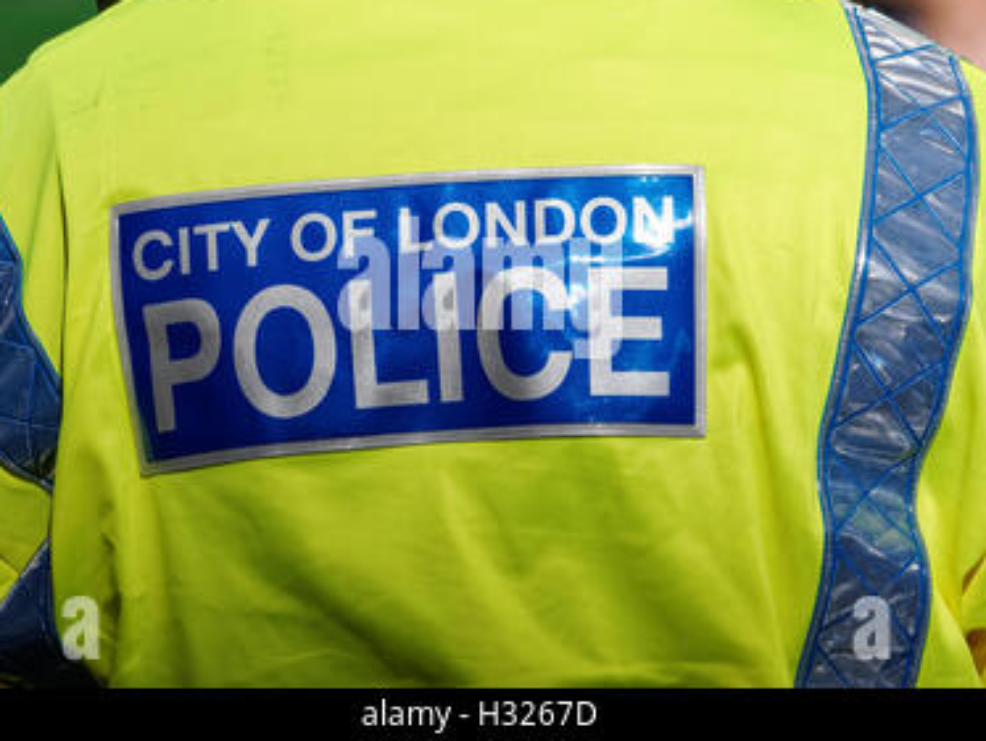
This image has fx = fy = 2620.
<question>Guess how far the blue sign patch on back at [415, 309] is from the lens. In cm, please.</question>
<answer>126.2 centimeters.</answer>
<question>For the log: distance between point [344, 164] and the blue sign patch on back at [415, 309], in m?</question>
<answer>0.079 meters.</answer>
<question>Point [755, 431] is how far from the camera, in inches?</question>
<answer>49.6 inches.</answer>
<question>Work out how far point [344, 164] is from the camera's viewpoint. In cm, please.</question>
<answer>127.3 centimeters.</answer>
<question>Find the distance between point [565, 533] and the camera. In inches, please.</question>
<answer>49.4 inches.</answer>
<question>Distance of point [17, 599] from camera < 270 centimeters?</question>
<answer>Yes.</answer>
